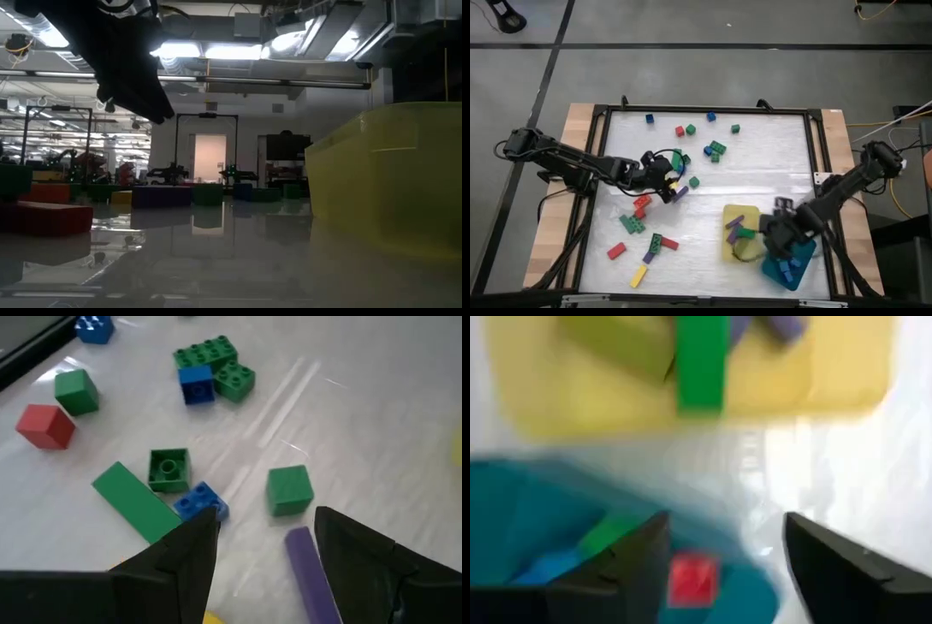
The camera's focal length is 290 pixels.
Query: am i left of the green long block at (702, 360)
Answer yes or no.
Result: No.
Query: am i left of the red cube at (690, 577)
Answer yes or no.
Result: No.
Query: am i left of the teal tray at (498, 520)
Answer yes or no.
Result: No.
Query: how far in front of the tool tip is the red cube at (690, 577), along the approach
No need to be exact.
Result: 6 cm.
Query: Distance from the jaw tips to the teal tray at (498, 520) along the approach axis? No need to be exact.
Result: 8 cm.
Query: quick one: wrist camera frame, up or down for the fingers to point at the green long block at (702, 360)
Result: Up.
